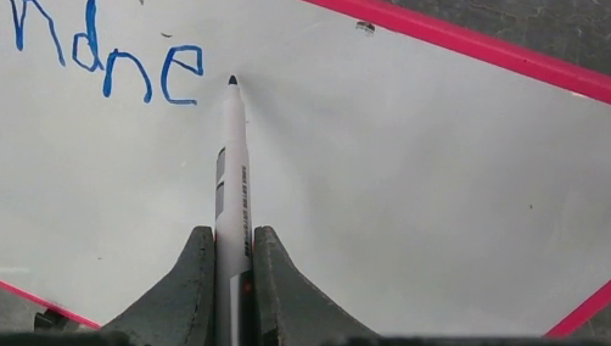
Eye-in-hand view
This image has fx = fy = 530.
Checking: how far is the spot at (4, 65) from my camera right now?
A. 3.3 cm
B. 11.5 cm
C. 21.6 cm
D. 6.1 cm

C. 21.6 cm

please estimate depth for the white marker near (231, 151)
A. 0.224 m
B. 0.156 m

B. 0.156 m

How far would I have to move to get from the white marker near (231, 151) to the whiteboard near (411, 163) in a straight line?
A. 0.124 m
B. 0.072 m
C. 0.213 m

B. 0.072 m

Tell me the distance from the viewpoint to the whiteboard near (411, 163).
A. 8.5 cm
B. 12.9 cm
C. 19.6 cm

C. 19.6 cm

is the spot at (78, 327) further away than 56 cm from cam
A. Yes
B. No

B. No

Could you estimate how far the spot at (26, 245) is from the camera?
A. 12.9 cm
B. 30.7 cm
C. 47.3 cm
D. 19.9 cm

B. 30.7 cm

